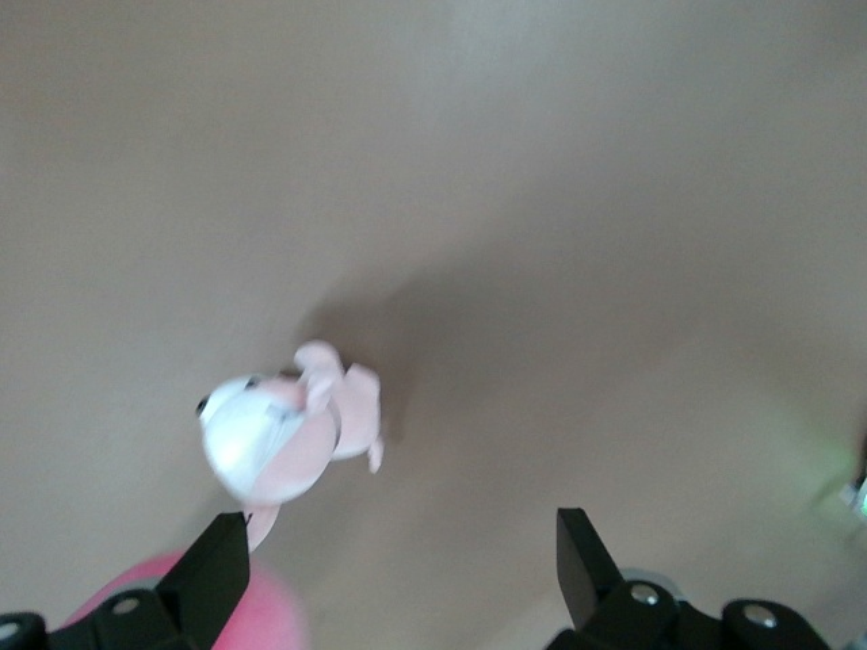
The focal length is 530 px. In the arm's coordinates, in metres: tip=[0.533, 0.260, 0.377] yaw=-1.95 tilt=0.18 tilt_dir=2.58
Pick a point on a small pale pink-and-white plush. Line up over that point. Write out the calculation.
Small pale pink-and-white plush: pixel (285, 427)
Going straight down, the gripper lands at: (434, 276)
Error right in the picture ≈ -0.113 m
Error up in the picture ≈ -0.087 m
Picture right, in the arm's axes = (cos(yaw), sin(yaw)) = (cos(-1.95), sin(-1.95)) = (-0.370, -0.929)
Picture up, in the arm's axes = (-sin(yaw), cos(yaw)) = (0.929, -0.370)
Move = error right · picture right + error up · picture up = -0.113 · (-0.370, -0.929) + (-0.087) · (0.929, -0.370) = (-0.039, 0.137) m
Goal = tip + move = (0.533, 0.260) + (-0.039, 0.137) = (0.494, 0.397) m
Length of the move = √((-0.039)² + 0.137²) = 0.142 m
Lined up already (within 0.02 m)? 0.142 ≥ 0.02, so no
